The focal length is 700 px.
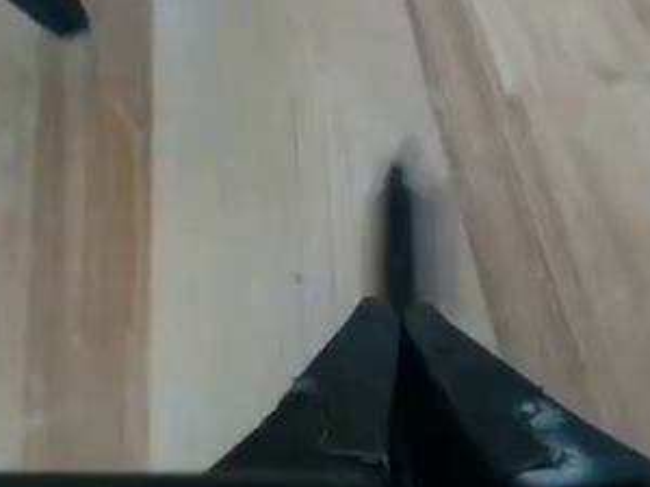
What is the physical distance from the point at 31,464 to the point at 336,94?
105 millimetres

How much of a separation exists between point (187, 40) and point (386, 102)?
5.6cm

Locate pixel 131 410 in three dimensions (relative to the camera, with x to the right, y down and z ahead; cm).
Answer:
(-3.6, 3.1, 13.1)

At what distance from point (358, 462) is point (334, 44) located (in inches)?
5.49

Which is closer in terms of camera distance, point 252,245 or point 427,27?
point 252,245

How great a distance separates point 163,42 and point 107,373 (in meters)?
0.091

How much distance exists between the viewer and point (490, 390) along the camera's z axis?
0.074 m

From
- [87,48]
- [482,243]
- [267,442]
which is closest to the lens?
[267,442]

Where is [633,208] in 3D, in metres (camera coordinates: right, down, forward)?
(0.068, -0.008, 0.153)

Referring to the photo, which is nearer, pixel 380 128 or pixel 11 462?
pixel 11 462

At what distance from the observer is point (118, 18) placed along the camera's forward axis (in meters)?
0.188

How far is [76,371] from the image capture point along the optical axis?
136 millimetres

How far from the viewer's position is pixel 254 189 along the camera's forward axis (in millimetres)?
157

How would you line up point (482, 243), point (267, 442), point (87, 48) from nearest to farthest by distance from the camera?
point (267, 442) → point (482, 243) → point (87, 48)

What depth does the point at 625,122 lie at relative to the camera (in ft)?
0.546

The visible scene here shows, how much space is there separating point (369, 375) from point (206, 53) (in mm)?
126

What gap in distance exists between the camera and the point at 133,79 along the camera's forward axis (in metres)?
0.176

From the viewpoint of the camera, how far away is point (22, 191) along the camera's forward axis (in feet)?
0.519

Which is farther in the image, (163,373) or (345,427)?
(163,373)

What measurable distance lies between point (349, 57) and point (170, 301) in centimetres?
7.9

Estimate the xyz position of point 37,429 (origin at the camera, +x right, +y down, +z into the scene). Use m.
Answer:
(-0.052, 0.034, 0.130)

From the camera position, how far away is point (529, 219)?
6.00 inches

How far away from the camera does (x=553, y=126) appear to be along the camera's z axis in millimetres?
166
